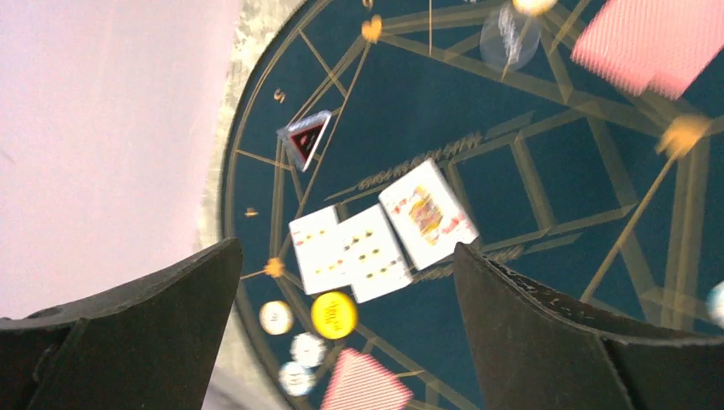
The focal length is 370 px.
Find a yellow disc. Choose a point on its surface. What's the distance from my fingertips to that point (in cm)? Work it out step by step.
Where the fingertips would meet: pixel (345, 250), depth ~ 14.9 cm
Yellow disc: pixel (334, 314), depth ~ 41.0 cm
Forward = object depth - fingertip depth = 41.0 - 14.9 = 26.1 cm
Right of the fingertips ~ -2.4 cm
Down from the fingertips ~ 10.2 cm
Distance = sqrt(forward**2 + right**2 + down**2) = sqrt(26.1**2 + (-2.4)**2 + 10.2**2) = 28.1 cm
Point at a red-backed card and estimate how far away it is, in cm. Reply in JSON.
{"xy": [363, 386], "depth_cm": 39.8}
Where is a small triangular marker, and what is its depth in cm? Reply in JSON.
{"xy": [306, 137], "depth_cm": 40.3}
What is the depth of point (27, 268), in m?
0.36
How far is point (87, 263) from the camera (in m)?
0.41
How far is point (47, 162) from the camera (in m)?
0.35
